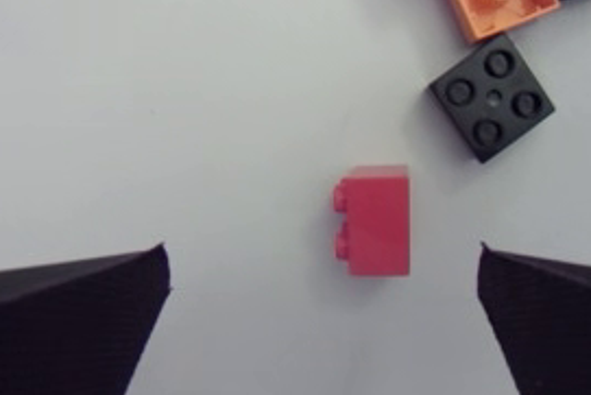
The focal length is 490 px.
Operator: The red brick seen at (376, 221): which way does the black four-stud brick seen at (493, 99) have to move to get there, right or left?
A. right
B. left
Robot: B. left
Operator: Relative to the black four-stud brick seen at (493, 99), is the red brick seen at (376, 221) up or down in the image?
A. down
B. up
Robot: A. down
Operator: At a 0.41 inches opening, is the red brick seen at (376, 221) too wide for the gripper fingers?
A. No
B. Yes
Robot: B. Yes
